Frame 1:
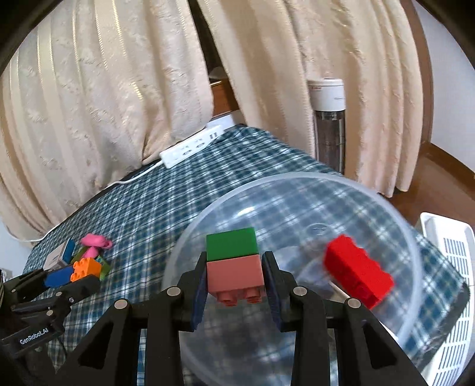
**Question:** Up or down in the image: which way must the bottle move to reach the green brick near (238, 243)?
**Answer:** Down.

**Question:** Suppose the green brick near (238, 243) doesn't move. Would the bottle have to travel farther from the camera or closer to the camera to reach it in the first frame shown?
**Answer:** Closer.

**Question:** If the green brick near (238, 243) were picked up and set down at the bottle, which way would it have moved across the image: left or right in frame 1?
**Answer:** Right.

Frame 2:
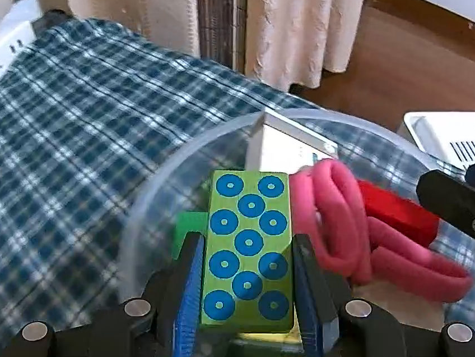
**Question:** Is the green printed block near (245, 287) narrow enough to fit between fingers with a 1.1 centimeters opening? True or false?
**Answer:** False.

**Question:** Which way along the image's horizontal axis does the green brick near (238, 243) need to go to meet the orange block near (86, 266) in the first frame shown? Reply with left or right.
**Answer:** Left.

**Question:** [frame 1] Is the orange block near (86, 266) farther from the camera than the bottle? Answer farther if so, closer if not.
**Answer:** Closer.

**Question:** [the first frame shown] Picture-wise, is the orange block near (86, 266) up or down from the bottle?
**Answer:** Down.

